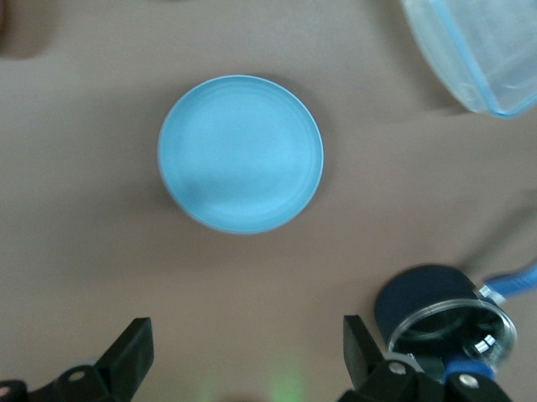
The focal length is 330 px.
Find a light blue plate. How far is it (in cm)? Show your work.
Pixel: (241, 146)
Edges: (159, 154), (322, 154)
Apparent size = 322 - 159 = 163 px
Actual size ≈ 20.7 cm
Distance from the camera = focal length * actual size / apparent size = 330 * 20.7 / 163 = 41.9 cm
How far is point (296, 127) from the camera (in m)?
0.406
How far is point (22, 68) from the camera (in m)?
0.377
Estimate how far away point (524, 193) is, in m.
0.443
